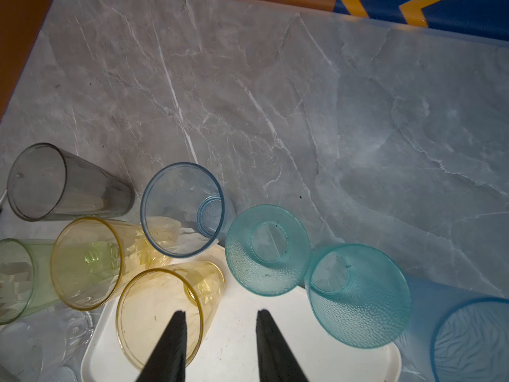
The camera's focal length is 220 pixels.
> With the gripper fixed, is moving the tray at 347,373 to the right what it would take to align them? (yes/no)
No.
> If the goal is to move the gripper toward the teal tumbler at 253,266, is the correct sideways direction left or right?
Right.
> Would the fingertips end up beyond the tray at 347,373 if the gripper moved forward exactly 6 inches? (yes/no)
Yes.
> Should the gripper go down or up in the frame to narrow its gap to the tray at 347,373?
Down.
